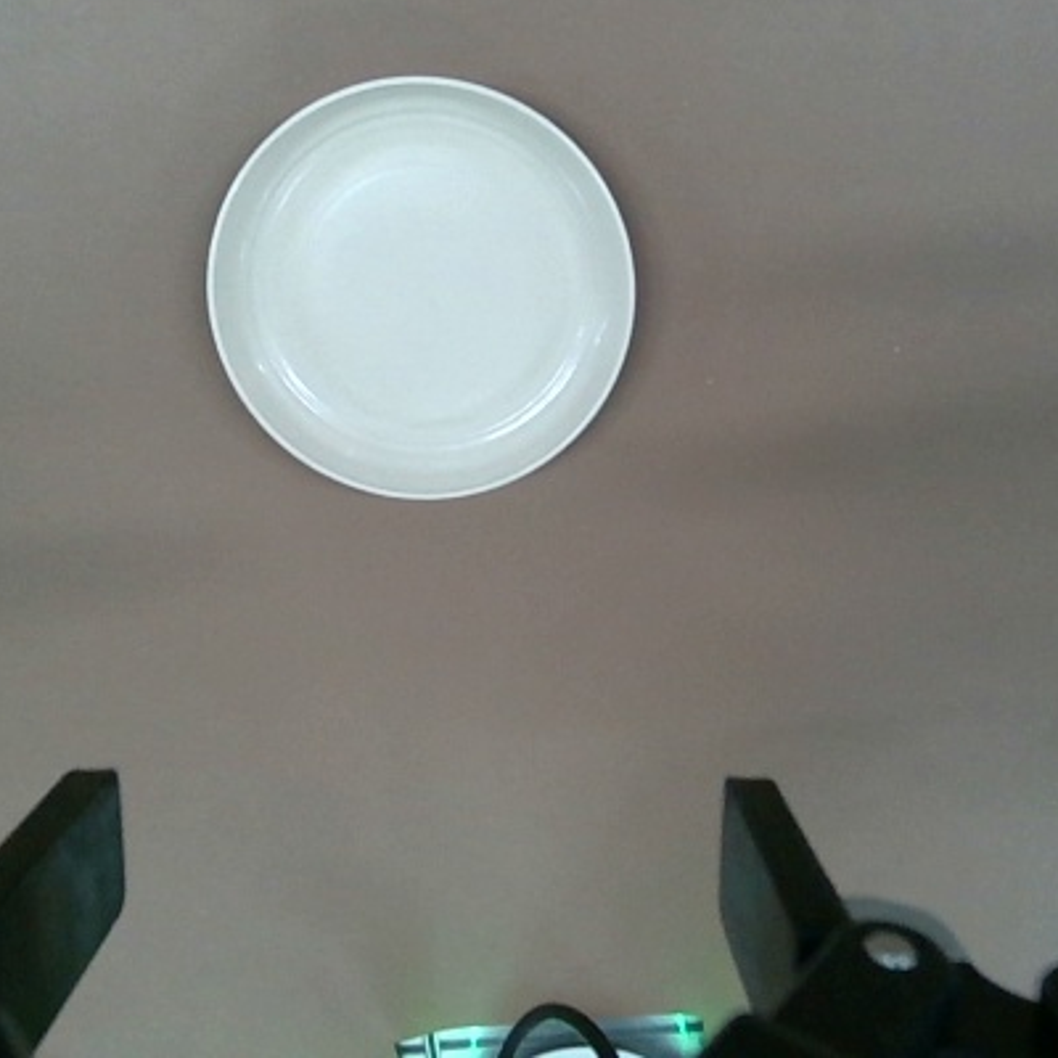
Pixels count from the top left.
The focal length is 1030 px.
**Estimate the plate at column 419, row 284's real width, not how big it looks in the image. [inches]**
7.8 inches

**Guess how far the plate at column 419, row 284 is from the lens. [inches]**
19.3 inches

